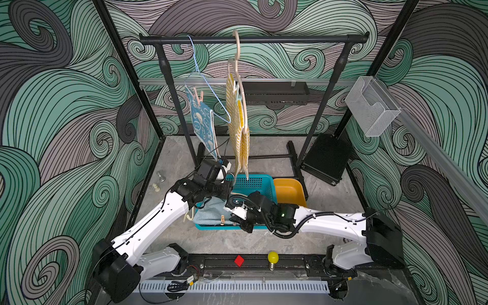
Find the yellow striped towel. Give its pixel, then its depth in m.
(241, 142), 0.641 m
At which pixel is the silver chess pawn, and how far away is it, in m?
(162, 179), 1.004 m
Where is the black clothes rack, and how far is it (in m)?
(300, 158), 0.976 m
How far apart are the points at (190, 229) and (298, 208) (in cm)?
53.4
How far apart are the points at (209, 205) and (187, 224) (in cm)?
13.1
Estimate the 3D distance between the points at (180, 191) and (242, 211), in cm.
24.1
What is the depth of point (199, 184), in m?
0.580
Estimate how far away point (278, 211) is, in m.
0.599
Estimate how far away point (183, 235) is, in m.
0.835
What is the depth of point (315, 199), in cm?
94.9
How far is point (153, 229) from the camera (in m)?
0.436
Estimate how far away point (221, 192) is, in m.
0.670
